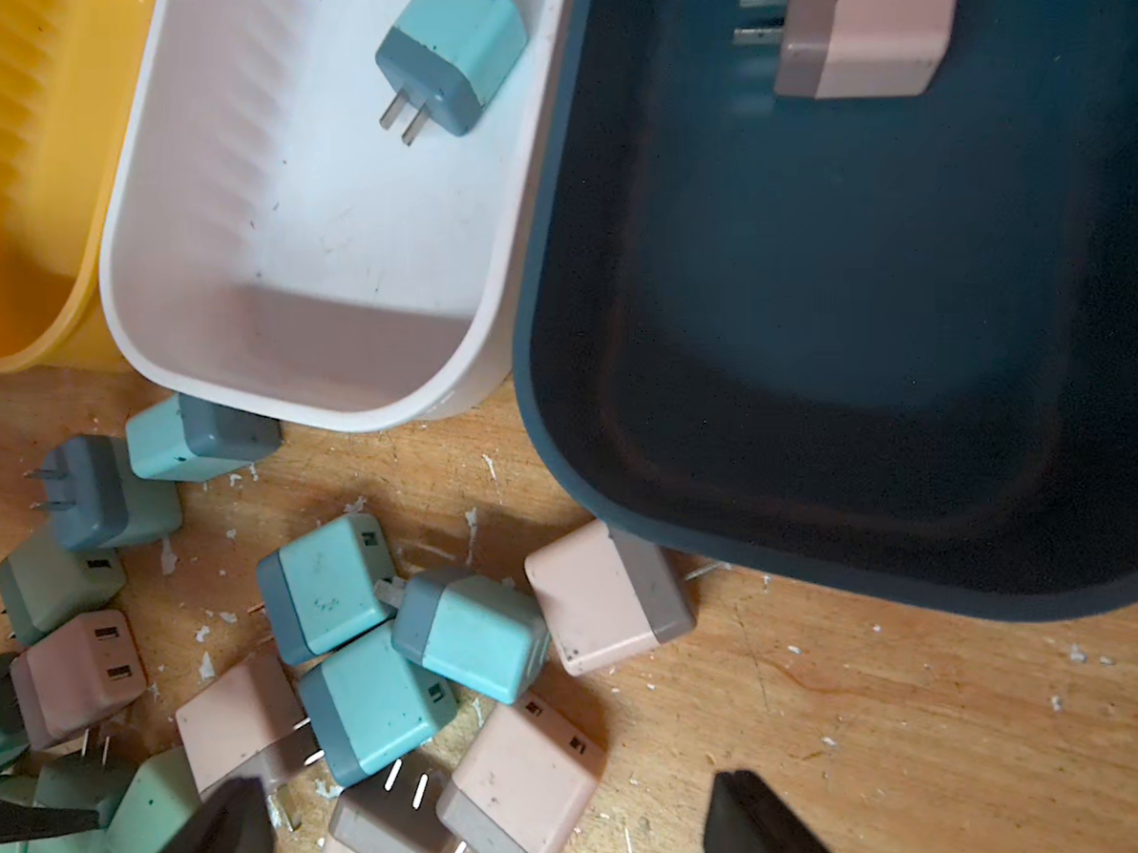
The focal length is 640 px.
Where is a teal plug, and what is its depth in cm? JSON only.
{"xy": [453, 46], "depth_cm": 24.1}
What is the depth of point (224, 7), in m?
0.268
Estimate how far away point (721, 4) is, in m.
0.235
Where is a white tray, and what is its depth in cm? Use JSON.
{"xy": [312, 253], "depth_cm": 28.7}
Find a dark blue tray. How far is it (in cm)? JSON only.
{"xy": [911, 348], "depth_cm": 20.5}
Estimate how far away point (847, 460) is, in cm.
20.8
